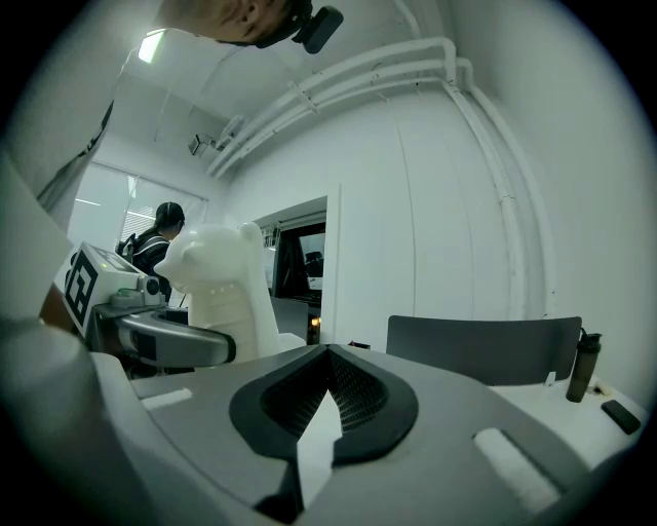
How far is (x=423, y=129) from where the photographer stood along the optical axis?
804 millimetres

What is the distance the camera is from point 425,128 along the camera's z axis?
0.795 meters

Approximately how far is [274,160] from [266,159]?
24.6 centimetres

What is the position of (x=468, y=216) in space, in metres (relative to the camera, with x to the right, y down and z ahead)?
(0.727, -0.235, 0.643)

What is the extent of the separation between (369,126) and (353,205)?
76.1cm

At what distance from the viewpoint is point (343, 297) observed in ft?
3.119

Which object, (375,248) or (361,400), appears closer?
(361,400)

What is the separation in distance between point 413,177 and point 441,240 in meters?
0.430

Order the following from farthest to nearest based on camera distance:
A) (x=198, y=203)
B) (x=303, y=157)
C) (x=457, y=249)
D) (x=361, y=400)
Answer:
(x=198, y=203), (x=303, y=157), (x=457, y=249), (x=361, y=400)

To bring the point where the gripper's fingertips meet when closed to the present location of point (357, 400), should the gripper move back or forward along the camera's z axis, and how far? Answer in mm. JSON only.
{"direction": "back", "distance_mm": 40}

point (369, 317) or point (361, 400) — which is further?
point (369, 317)

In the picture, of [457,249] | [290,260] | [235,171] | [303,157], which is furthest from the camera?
[235,171]

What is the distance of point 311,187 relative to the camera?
4.081 ft

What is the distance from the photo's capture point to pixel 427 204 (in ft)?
2.506

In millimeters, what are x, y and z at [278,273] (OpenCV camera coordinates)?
(-541, 135, 1604)

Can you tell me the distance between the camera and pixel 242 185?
2.015 meters

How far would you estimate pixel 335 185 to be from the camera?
43.63 inches

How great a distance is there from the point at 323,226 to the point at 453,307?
3.863ft

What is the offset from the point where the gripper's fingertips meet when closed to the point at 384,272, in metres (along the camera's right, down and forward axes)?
(0.313, 0.013, 0.739)

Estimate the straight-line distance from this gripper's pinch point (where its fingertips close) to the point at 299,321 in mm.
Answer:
809

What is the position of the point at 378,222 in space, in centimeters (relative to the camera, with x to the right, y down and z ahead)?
(29.2, -23.3, 90.5)

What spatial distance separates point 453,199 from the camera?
69.1 centimetres

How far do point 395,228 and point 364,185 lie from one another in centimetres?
38.2

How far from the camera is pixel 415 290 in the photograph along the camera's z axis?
74.7 centimetres

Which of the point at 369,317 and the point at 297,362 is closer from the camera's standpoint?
the point at 297,362

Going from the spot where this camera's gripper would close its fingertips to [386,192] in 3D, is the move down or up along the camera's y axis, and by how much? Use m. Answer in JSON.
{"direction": "up", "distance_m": 0.481}

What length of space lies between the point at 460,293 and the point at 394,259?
1.259 feet
